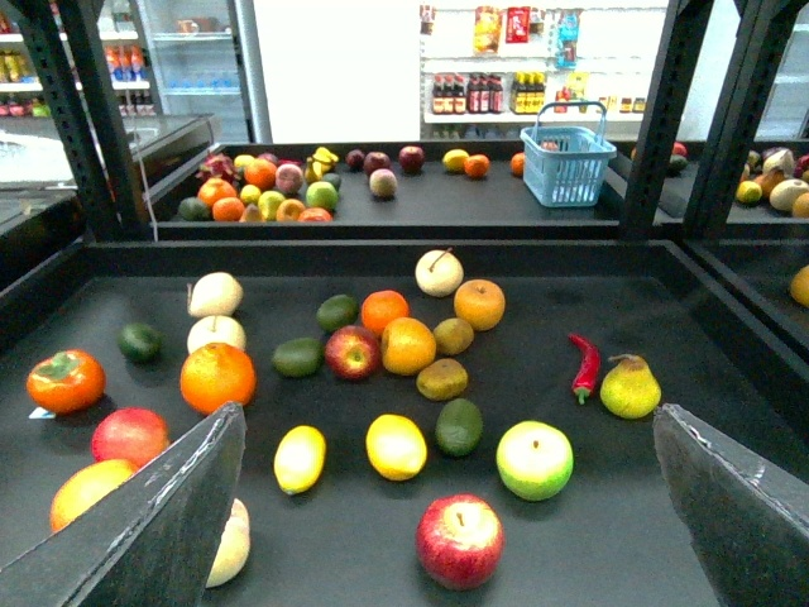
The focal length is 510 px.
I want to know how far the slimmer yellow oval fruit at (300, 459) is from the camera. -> Maybe 56.3 cm.
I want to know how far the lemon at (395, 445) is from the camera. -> Maybe 56.9 cm.
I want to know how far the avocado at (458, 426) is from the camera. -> Maybe 60.6 cm.
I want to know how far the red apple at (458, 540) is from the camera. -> Maybe 45.1 cm.
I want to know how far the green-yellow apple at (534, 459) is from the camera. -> Maybe 54.3 cm.
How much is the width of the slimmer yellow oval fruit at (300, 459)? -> About 5.8 cm across.
